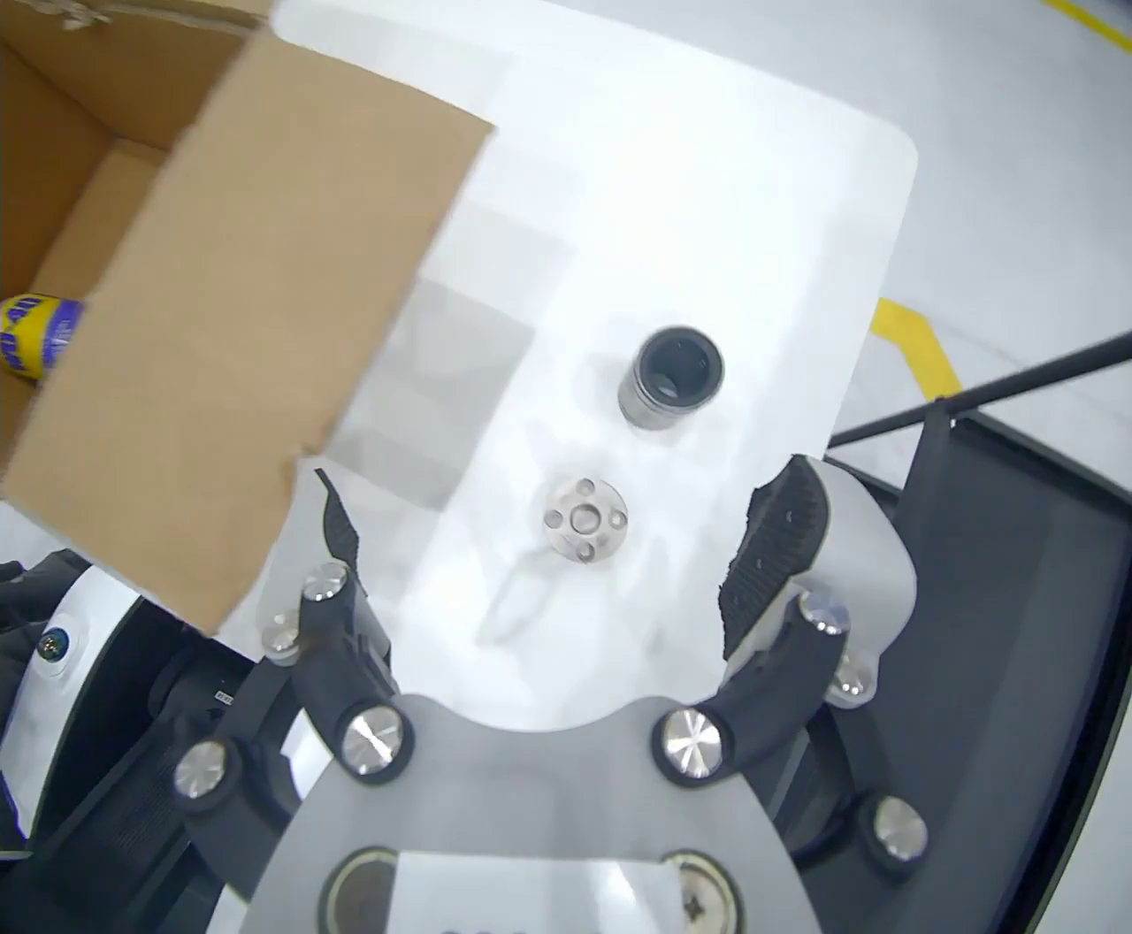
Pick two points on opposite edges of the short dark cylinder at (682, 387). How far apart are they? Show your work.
True span ≈ 4.9 cm
Edges: (633, 360), (709, 402)
Span in the image = √((709 - 633)² + (402 - 360)²) = 87 px
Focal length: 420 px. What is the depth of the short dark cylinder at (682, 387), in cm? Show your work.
Distance = focal length · true span / span in the image = 420 · 4.9 / 87 = 23.7 cm
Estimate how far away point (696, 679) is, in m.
0.29
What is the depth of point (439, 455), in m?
0.31
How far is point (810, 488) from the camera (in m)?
0.08
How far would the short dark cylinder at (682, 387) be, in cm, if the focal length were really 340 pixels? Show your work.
Distance = focal length · true span / span in the image = 340 · 4.9 / 87 = 19.1 cm
